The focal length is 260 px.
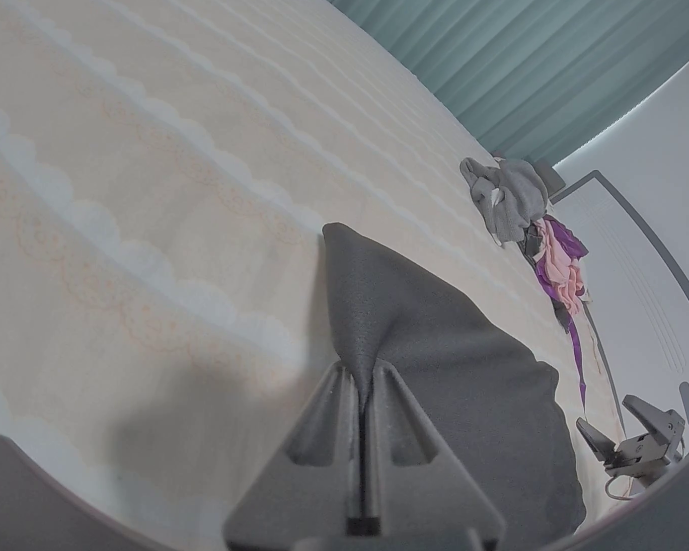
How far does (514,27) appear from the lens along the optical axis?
0.79 metres

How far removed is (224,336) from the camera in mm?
101

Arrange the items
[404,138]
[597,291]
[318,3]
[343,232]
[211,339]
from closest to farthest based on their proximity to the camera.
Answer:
[211,339]
[343,232]
[404,138]
[318,3]
[597,291]

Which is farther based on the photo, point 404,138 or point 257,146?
point 404,138

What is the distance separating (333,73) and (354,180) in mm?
219

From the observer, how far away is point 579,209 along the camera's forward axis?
3.376ft

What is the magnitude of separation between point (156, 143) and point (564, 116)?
1.92 meters

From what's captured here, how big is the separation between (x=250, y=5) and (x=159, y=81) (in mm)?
303

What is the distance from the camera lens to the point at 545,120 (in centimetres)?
112.2

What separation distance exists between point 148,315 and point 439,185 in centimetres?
34.7

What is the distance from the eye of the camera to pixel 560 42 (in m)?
0.75

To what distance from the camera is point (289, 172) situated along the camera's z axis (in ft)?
0.53

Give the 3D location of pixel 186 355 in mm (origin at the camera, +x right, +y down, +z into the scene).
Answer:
(-58, 31, 89)

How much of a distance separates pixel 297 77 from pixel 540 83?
1604mm

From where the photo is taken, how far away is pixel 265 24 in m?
0.24

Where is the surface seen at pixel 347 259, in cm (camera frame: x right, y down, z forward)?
(0.1, -0.8, 13.0)

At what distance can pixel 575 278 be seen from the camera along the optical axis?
0.49 metres

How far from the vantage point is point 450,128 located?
0.69 meters

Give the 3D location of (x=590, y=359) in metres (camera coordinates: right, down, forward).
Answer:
(0.719, 0.285, 0.580)

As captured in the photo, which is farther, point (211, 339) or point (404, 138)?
point (404, 138)

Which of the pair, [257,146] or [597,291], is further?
[597,291]

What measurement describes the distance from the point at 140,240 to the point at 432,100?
1017mm

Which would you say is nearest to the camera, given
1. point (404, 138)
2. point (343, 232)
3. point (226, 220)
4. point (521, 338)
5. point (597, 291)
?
point (226, 220)
